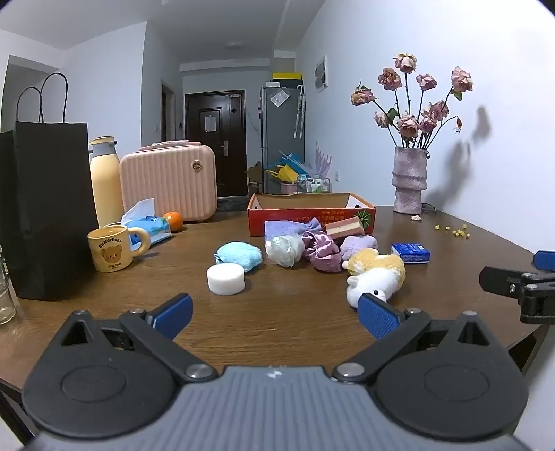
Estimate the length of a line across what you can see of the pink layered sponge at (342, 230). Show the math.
Actual size ≈ 7.4 cm
Edge pixels: (327, 234), (362, 225)
Size in pixels = √((362 - 327)² + (234 - 225)²) = 36 px
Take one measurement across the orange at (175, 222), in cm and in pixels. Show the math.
Actual size ≈ 6.5 cm
Edge pixels: (169, 211), (180, 231)
Size in pixels = √((180 - 169)² + (231 - 211)²) = 23 px
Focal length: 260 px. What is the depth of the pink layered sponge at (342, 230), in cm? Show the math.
Depth = focal length · actual size / size in pixels = 260 · 7.4 / 36 = 53.4 cm
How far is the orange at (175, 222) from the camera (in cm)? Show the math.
Depth = focal length · actual size / size in pixels = 260 · 6.5 / 23 = 73.5 cm
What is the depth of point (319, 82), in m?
2.33
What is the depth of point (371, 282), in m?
0.34
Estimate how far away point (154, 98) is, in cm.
283.2
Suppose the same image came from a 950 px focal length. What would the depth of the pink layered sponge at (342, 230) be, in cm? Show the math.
Depth = focal length · actual size / size in pixels = 950 · 7.4 / 36 = 195.3 cm
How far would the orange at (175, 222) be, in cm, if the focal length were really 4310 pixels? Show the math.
Depth = focal length · actual size / size in pixels = 4310 · 6.5 / 23 = 1218.0 cm
